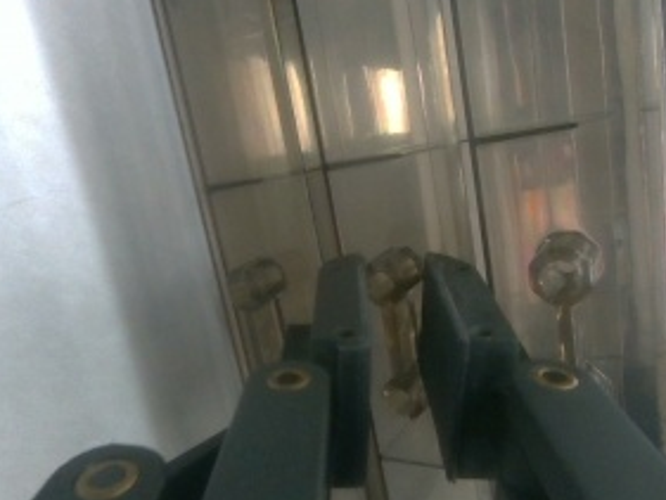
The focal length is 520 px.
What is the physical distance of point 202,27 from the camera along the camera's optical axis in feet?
0.336

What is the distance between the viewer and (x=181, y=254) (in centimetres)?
12.7

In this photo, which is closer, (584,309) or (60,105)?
(584,309)

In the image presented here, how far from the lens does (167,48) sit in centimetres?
12.5

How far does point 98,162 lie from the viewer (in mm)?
112

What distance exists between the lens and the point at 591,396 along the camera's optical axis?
0.064 m

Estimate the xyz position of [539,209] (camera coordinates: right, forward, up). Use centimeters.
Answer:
(3.7, 9.1, 0.7)

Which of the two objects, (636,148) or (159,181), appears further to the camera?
(159,181)

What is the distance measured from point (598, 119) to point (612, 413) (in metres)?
0.048

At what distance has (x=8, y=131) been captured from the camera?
97mm

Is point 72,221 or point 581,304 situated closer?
point 581,304

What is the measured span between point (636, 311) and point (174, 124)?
101 mm

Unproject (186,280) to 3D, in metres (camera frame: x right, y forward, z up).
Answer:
(-0.036, 0.126, -0.008)

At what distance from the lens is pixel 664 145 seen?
0.079m

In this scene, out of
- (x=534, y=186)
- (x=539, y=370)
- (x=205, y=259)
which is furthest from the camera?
(x=205, y=259)

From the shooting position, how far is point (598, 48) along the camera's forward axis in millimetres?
82

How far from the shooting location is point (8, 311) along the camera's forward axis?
9.5cm

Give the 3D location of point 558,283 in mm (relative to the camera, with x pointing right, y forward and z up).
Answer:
(37, 83, -5)

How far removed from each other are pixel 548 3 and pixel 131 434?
118 mm

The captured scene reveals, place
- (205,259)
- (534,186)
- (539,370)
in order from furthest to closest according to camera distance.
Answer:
(205,259)
(534,186)
(539,370)

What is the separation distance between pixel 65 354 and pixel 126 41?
0.070 m

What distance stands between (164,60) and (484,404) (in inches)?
4.15
